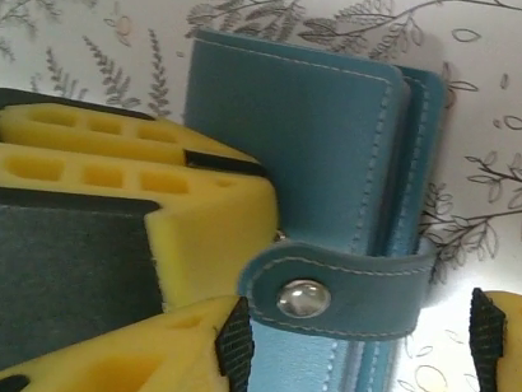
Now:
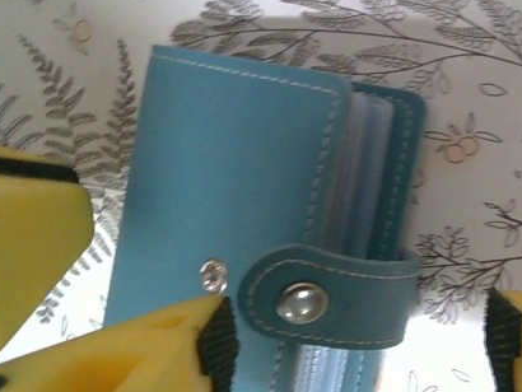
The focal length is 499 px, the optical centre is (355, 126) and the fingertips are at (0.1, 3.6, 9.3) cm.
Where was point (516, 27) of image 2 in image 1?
out of view
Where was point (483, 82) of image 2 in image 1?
[455, 28]
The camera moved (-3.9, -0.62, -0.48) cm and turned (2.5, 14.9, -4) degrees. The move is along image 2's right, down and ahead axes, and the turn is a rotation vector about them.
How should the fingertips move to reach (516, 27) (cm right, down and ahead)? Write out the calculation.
Match in image 1: out of view, so can't triangulate
Depth by eye ~ 12.5 cm
Right of the camera = (x - centre x) * depth / focal length = (516 - 355) * 12.5 / 499 = 4.0 cm
Down from the camera = (y - centre y) * depth / focal length = (27 - 126) * 12.5 / 499 = -2.5 cm
Offset = (right, down, depth) - fingertips = (4.0, -2.5, 12.5) - (0.1, 3.6, 9.3) = (3.9, -6.1, 3.2) cm
Between the fingers? no
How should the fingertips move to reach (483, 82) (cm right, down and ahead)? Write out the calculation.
Match in image 1: (455, 28)
Lens distortion: small
Corrected for the turn = (455, 28) rotated by (-2.5, -14.9, 4) degrees = (329, 55)
Parallax in x = 329 - 483 = -154 px
Pixels from centre = 329 - 355 = -26 px
Depth = (focal length * move right - pixels from centre * move ahead) / parallax = (499 * (-3.9) - (-26) * (-0.48)) / (-154) = (-1946.1 - 12.48) / (-154) = -1958.58 / (-154) = 12.7 cm
Right of the camera = (x - centre x) * depth / focal length = (483 - 355) * 12.7 / 499 = 3.3 cm
Down from the camera = (y - centre y) * depth / focal length = (82 - 126) * 12.7 / 499 = -1.1 cm
Offset = (right, down, depth) - fingertips = (3.3, -1.1, 12.7) - (0.1, 3.6, 9.3) = (3.2, -4.7, 3.4) cm
Between the fingers? no
